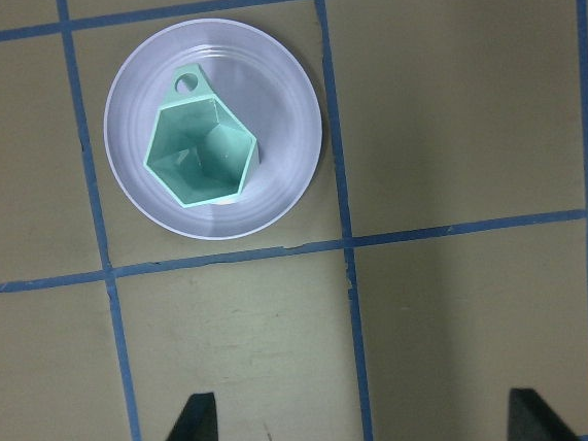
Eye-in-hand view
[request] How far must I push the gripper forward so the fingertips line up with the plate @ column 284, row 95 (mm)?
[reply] 310mm
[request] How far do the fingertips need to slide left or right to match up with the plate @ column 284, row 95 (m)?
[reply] Left by 0.050m
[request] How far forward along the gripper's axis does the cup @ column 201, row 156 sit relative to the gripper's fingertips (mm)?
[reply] 312mm
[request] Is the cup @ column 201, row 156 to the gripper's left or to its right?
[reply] Left
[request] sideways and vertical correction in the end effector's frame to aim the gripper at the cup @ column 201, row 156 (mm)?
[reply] Left by 131mm, up by 94mm
